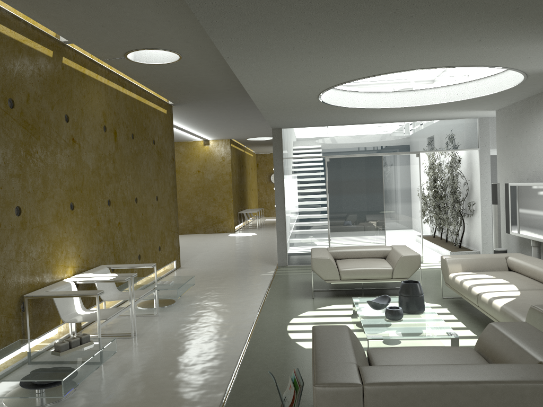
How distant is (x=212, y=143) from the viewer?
54.1ft

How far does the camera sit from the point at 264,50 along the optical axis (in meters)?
3.87

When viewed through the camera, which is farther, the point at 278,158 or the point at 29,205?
the point at 278,158

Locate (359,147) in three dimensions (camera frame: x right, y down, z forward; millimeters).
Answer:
(1689, -1087, 9053)

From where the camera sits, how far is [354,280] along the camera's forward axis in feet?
21.1

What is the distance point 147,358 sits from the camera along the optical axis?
14.6 ft

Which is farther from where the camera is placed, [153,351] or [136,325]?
[136,325]

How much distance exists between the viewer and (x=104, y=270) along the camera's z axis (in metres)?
5.71

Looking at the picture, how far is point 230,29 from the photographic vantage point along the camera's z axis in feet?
10.9

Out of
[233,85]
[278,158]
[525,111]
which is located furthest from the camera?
[278,158]

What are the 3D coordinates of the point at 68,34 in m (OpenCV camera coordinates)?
(-2.17, -1.81, 5.03)

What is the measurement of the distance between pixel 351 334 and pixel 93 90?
463cm

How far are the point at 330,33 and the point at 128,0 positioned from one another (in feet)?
6.37

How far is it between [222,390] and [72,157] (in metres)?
3.27

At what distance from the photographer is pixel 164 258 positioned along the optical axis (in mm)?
8659

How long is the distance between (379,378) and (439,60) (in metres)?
3.23

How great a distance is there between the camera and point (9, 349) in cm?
397

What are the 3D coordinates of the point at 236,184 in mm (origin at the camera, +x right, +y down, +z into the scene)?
(-1306, -697, 17421)

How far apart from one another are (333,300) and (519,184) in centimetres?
315

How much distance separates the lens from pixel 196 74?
704 centimetres

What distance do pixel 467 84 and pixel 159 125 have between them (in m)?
5.25

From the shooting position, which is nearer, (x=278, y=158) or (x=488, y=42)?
(x=488, y=42)

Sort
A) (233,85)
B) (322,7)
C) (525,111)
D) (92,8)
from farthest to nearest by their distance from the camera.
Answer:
1. (233,85)
2. (525,111)
3. (92,8)
4. (322,7)
